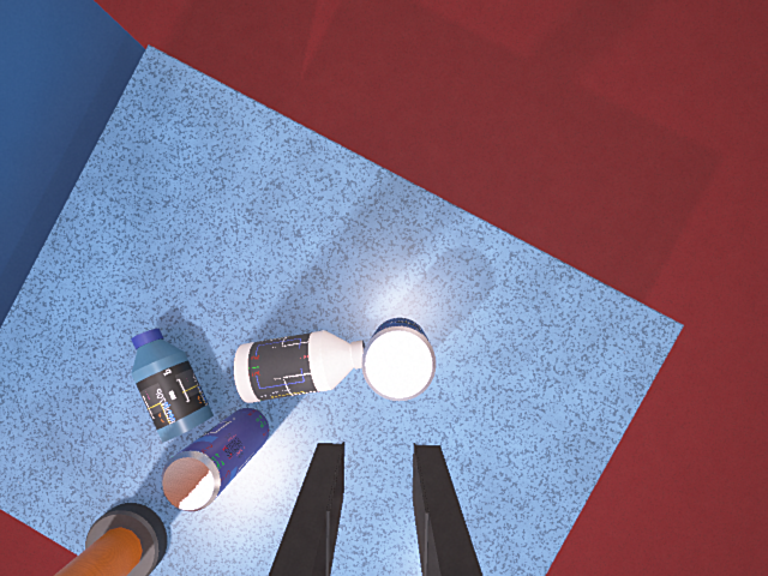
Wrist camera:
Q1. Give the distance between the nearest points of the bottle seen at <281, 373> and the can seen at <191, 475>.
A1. About 0.02m.

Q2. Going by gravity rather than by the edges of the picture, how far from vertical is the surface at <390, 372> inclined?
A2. About 90°.

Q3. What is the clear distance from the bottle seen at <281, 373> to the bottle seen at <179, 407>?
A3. About 0.05m.

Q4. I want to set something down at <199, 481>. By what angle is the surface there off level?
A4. About 0°.

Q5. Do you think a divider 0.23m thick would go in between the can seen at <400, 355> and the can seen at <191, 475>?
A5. Nope.

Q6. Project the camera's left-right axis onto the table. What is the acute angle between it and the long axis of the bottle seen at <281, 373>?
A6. About 10°.

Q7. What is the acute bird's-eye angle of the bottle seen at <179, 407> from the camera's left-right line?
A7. About 64°.

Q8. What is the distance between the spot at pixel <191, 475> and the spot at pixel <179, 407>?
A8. About 0.11m.

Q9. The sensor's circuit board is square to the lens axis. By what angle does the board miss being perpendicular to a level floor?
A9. About 87°.

